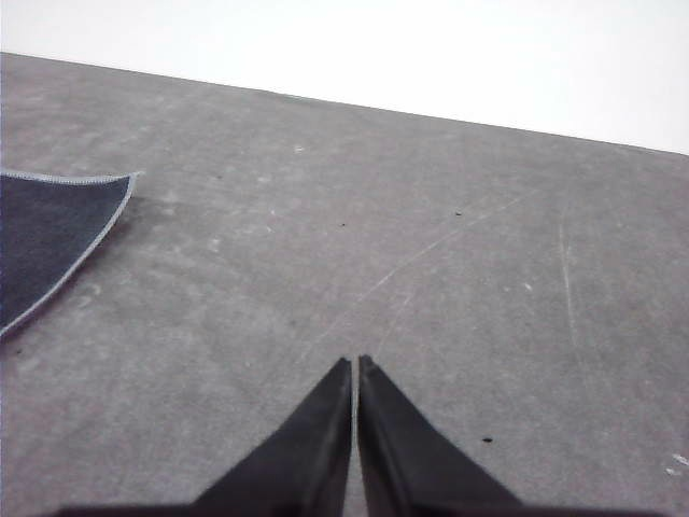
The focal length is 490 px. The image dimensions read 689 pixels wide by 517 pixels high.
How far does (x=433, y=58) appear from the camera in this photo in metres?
0.660

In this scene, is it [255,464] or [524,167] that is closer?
[255,464]

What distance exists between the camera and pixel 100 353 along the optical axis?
0.869ft

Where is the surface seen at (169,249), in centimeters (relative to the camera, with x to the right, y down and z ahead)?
(-13.3, -0.6, 35.3)

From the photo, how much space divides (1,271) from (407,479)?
0.331 m

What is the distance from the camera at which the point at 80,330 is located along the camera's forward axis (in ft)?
0.911

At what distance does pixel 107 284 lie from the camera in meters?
0.313

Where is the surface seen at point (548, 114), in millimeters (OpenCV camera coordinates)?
(272, -199, 683)

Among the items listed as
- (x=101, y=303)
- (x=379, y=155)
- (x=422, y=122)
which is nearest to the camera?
(x=101, y=303)

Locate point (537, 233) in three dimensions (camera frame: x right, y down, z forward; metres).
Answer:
(0.166, -0.022, 0.441)

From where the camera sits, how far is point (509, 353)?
0.304 metres

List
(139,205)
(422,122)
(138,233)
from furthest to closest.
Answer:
(422,122)
(139,205)
(138,233)

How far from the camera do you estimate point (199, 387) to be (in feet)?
0.834

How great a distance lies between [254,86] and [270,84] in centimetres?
2.4

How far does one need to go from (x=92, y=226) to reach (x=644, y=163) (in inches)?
25.38

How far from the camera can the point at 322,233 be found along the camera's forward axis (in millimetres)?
397

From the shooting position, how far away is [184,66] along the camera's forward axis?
692 millimetres

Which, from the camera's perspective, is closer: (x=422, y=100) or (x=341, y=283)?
(x=341, y=283)

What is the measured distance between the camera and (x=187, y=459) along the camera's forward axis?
8.69 inches

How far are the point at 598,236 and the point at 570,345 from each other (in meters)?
0.175

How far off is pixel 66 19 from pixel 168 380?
64.7 centimetres

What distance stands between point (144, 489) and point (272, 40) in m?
0.604

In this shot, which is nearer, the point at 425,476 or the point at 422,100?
the point at 425,476
